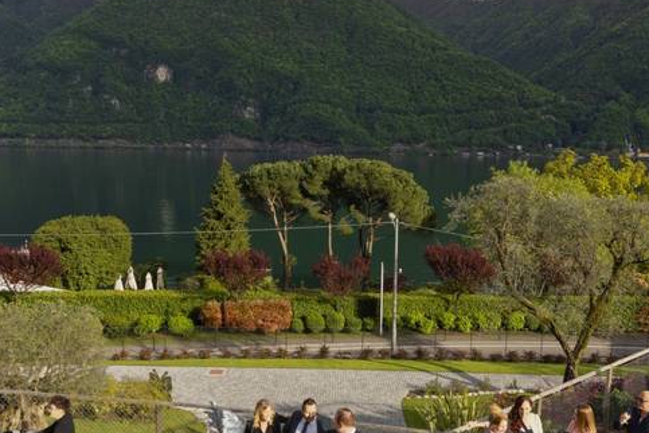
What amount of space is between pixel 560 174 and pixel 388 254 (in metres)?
18.3

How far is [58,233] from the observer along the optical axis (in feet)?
113

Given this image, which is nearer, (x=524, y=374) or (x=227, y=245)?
(x=524, y=374)

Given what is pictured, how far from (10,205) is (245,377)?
236 feet

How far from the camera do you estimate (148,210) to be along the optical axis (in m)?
76.5

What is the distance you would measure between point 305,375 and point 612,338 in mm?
14500

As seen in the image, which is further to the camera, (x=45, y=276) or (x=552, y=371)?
(x=45, y=276)

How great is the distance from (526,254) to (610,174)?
70.0 ft

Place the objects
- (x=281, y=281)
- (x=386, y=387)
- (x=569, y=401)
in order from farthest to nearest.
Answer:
1. (x=281, y=281)
2. (x=386, y=387)
3. (x=569, y=401)

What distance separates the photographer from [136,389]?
14910mm

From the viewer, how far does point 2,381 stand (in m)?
11.6

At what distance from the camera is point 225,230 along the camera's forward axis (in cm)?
3739

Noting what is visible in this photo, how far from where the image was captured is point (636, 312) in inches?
1018

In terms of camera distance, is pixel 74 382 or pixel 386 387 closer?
pixel 74 382

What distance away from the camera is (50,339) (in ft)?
39.4

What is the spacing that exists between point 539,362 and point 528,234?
247 inches

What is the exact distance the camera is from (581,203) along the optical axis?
18.0 meters

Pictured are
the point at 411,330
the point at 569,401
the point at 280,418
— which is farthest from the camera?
the point at 411,330

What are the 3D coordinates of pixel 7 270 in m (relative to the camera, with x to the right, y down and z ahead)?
(-13.98, 2.48, 28.27)

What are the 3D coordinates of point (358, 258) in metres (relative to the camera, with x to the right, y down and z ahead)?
(1.66, 2.09, 29.70)

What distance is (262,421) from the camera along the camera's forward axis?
6822 millimetres

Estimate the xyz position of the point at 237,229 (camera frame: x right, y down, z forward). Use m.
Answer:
(-5.20, 0.85, 37.79)

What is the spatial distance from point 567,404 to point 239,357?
1447 cm
